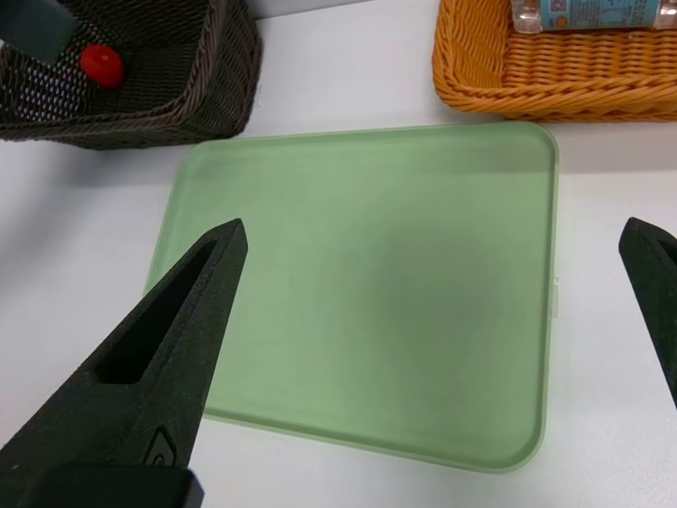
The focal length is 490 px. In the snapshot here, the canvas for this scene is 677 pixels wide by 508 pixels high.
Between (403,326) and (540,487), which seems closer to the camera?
(540,487)

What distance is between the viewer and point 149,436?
7.3 centimetres

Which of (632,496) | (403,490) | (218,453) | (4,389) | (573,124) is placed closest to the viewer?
(632,496)

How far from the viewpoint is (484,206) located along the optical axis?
38.8 cm

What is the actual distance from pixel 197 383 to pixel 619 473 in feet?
1.02

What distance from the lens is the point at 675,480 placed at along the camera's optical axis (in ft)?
0.92

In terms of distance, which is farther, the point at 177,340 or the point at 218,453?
the point at 218,453

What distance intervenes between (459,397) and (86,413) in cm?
31.9

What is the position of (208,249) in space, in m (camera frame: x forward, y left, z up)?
(0.106, 0.027, 0.001)

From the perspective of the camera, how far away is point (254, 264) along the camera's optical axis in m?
0.47

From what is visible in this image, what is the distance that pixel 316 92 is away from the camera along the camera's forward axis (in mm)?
508

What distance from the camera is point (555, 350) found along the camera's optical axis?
0.33 m

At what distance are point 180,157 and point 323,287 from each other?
250 millimetres

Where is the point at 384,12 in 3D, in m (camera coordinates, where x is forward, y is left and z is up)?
(0.503, -0.049, 0.249)

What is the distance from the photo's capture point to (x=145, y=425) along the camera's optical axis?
72 millimetres

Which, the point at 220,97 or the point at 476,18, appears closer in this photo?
the point at 476,18

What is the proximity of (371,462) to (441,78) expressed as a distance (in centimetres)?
28.8

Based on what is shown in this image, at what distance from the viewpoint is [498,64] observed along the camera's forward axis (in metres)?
0.41

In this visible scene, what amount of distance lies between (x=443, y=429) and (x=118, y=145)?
472 mm

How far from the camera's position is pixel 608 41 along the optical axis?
377 millimetres

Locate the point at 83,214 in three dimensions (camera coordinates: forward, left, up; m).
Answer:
(0.604, 0.296, 0.046)

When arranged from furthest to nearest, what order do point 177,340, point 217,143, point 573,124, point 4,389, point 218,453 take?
point 4,389
point 217,143
point 218,453
point 573,124
point 177,340

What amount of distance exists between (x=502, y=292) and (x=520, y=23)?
0.23m
